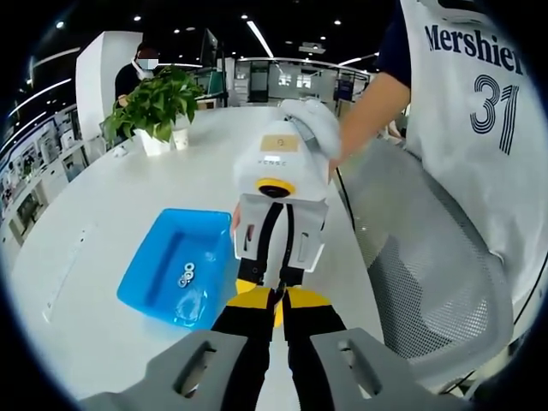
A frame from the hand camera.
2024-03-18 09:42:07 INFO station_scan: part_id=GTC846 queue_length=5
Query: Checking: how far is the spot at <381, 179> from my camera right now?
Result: 12.6 inches
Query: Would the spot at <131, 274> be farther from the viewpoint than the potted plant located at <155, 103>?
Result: no
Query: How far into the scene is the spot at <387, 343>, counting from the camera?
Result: 6.1 inches
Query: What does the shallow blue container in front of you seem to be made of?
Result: It seems to be made of plastic.
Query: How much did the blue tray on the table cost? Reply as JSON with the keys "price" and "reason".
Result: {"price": null, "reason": "The photo can't show what the tray cost."}
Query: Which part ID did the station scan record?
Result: The station scan recorded part ID GTC846.
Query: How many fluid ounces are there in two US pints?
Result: 32 fluid ounces
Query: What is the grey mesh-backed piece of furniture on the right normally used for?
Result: Sitting on
